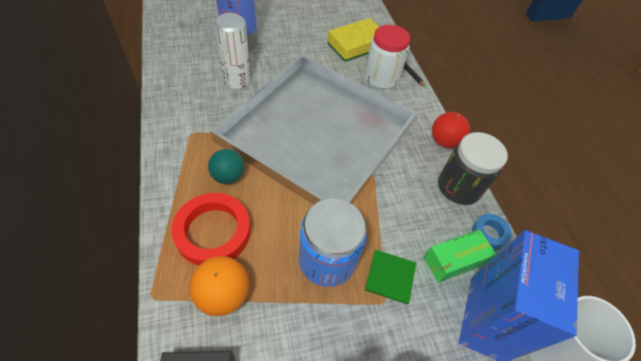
Report the depth value at the ball seen at (226, 166). Measure in centimeters. Format: JSON
Answer:
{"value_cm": 58.9}
which is nearer, the surface at (503, 126) or the box seen at (458, 256)
Format: JSON
Answer:
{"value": "box seen at (458, 256)"}
Depth of the can seen at (233, 49) minus depth of the cup seen at (594, 334) (centimeters)? Format: JSON
Answer:
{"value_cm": 20.6}
Tell me the distance between the camera and the surface at (252, 183). Measure in centimeters. Format: JSON
Answer:
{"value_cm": 63.6}
What's the camera depth reading for the surface at (395, 268) (centimeters)? Format: JSON
Answer:
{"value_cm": 56.3}
Range to the surface at (604, 92) (centimeters)? Format: JSON
Answer:
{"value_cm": 213.9}
